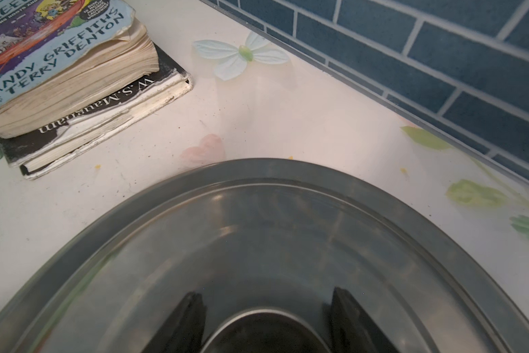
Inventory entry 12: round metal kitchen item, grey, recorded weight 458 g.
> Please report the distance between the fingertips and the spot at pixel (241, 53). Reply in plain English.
The spot at pixel (241, 53) is 24.1 cm away.
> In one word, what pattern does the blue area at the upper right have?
Brick
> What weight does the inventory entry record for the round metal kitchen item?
The recorded weight is 458 g.
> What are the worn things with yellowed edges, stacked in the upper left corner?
Old paperback books
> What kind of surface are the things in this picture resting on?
They are resting on a pale, off-white surface decorated with flowers and leaves.
